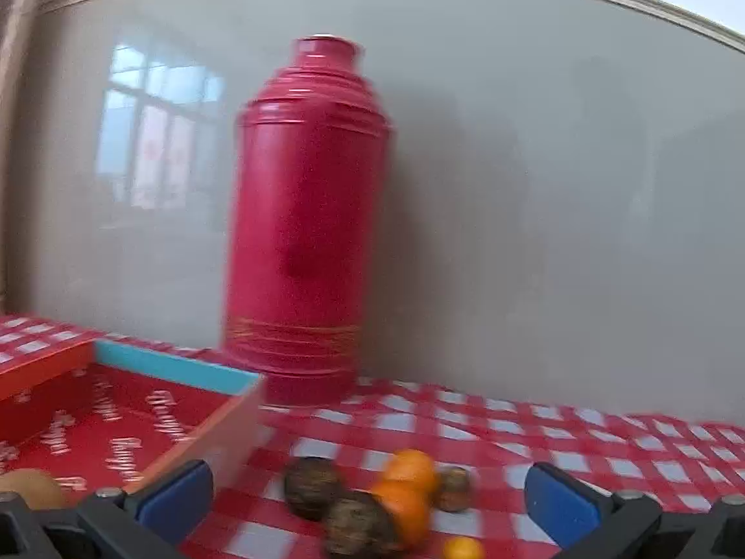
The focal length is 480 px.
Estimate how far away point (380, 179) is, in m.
0.444
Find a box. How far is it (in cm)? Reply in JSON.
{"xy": [176, 366], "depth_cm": 35.8}
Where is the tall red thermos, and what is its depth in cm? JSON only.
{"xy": [305, 236], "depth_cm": 38.8}
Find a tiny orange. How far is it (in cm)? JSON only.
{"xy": [461, 552], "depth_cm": 24.0}
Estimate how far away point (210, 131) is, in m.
0.545
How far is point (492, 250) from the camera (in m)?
0.531
